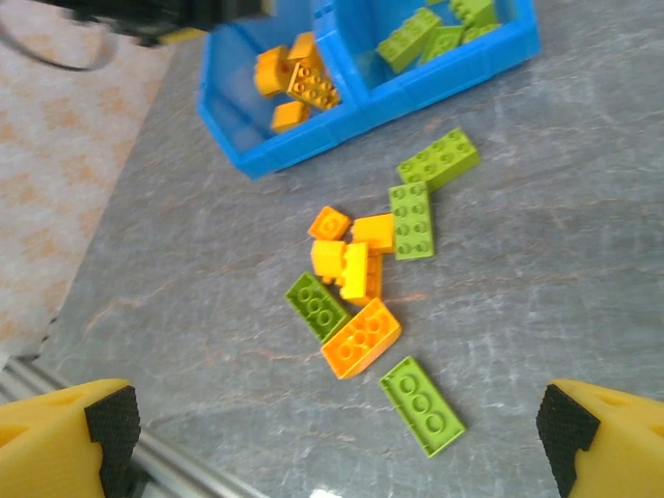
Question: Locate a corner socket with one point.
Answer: I can't spot any corner socket.

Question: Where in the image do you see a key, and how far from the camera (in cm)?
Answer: This image doesn't seem to have a key in it.

Question: dist the point at (359, 131) to the point at (313, 47)?
Answer: 15.1 centimeters

